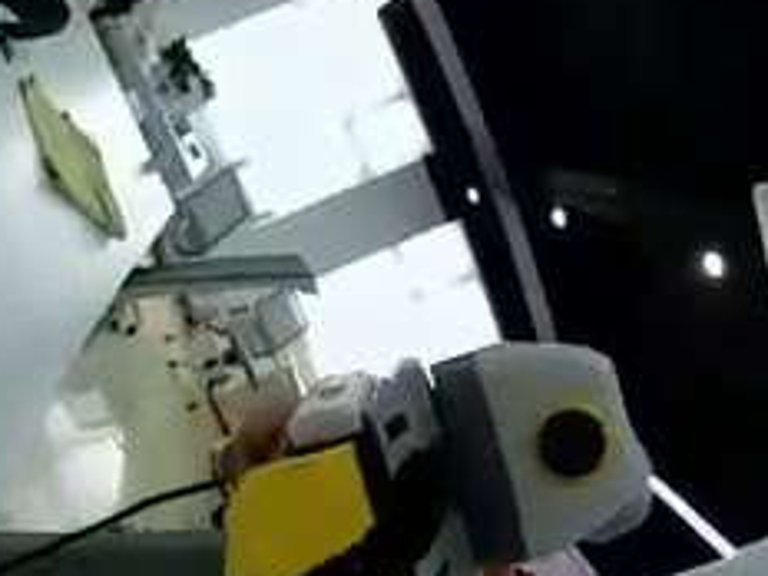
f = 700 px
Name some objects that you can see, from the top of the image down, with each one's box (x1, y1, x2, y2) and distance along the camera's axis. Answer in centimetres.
1. green plant: [159, 40, 215, 99]; 379.6 cm
2. green cloth: [20, 76, 126, 238]; 87.2 cm

